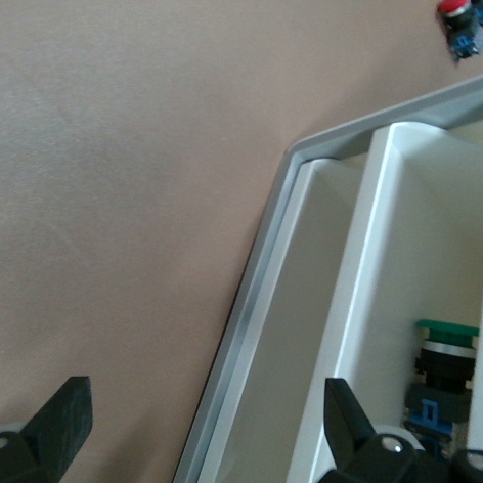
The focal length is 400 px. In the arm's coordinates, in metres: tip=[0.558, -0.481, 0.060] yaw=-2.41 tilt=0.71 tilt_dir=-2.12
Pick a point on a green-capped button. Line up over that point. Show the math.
Green-capped button: pixel (443, 353)
Going straight down, the gripper lands at: (137, 375)
Offset right in the image ≈ 0.139 m
Offset up in the image ≈ 0.005 m
Image right, in the arm's axes = (cos(yaw), sin(yaw)) = (cos(-2.41), sin(-2.41)) = (-0.744, -0.668)
Image up, in the arm's axes = (-sin(yaw), cos(yaw)) = (0.668, -0.744)
Move = offset right · image right + offset up · image up = 0.139 · (-0.744, -0.668) + 0.005 · (0.668, -0.744) = (-0.100, -0.097) m
Target = tip + move = (0.558, -0.481) + (-0.100, -0.097) = (0.458, -0.578) m
Distance to move = √((-0.100)² + (-0.097)²) = 0.139 m
Lined up before the move (within 0.02 m)? 0.139 ≥ 0.02, so no
